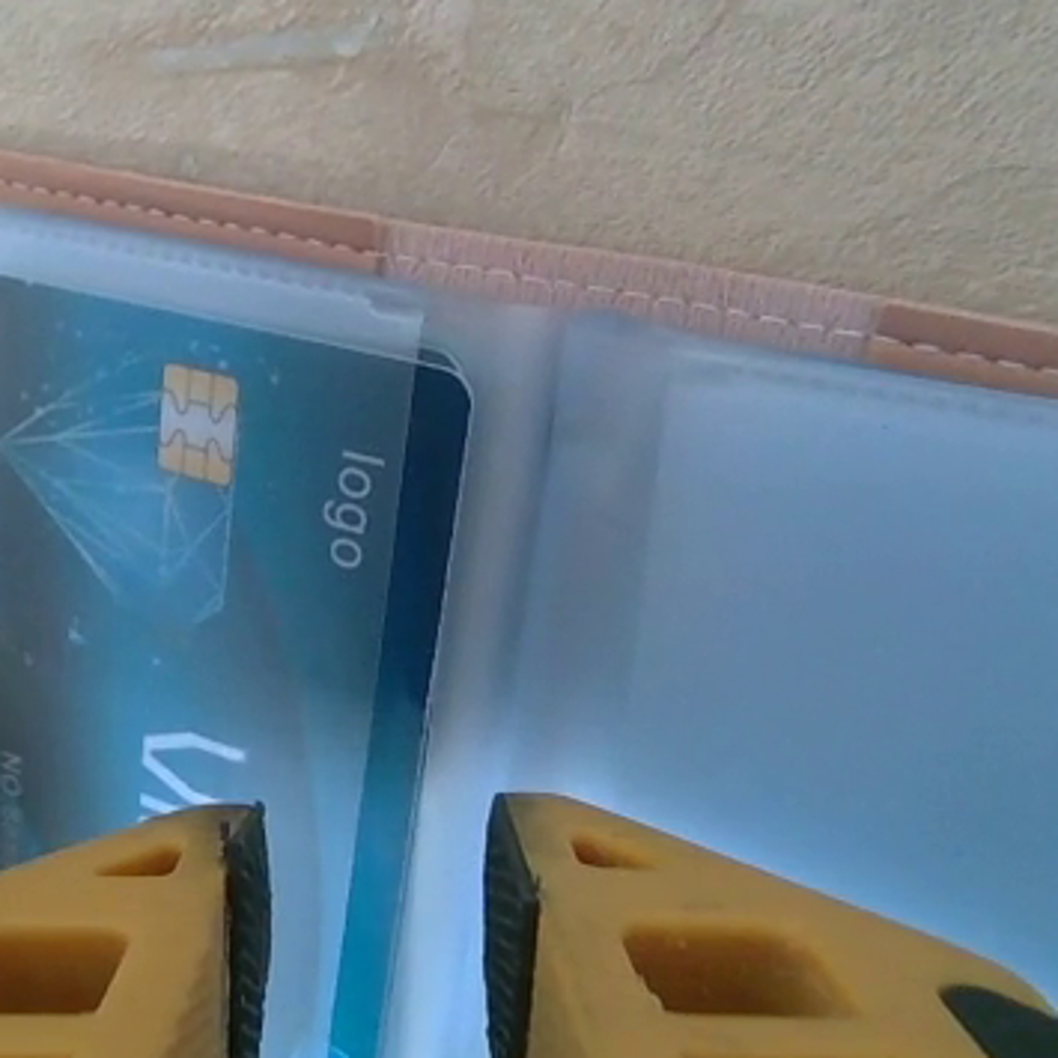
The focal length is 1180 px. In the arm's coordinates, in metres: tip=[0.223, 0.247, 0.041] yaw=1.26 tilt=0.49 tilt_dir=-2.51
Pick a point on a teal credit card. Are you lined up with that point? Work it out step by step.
Teal credit card: pixel (216, 585)
Where the gripper would land: (468, 743)
Error right in the picture ≈ -0.025 m
Error up in the picture ≈ 0.014 m
Picture right, in the arm's axes = (cos(yaw), sin(yaw)) = (cos(1.26), sin(1.26)) = (0.306, 0.952)
Picture up, in the arm's axes = (-sin(yaw), cos(yaw)) = (-0.952, 0.306)
Move = error right × picture right + error up × picture up = -0.025 × (0.306, 0.952) + 0.014 × (-0.952, 0.306) = (-0.021, -0.020) m
Goal = tip + move = (0.223, 0.247) + (-0.021, -0.020) = (0.202, 0.227) m
Length of the move = √((-0.021)² + (-0.020)²) = 0.029 m
Lined up (within 0.02 m)? 0.029 ≥ 0.02, so no
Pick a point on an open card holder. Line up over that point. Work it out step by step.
Open card holder: pixel (168, 195)
Where the gripper would land: (468, 743)
Error right in the picture ≈ -0.035 m
Error up in the picture ≈ 0.052 m
Picture right, in the arm's axes = (cos(yaw), sin(yaw)) = (cos(1.26), sin(1.26)) = (0.306, 0.952)
Picture up, in the arm's axes = (-sin(yaw), cos(yaw)) = (-0.952, 0.306)
Move = error right × picture right + error up × picture up = -0.035 × (0.306, 0.952) + 0.052 × (-0.952, 0.306) = (-0.060, -0.017) m
Goal = tip + move = (0.223, 0.247) + (-0.060, -0.017) = (0.163, 0.230) m
Length of the move = √((-0.060)² + (-0.017)²) = 0.062 m
Lined up before moving (within 0.02 m)? 0.062 ≥ 0.02, so no
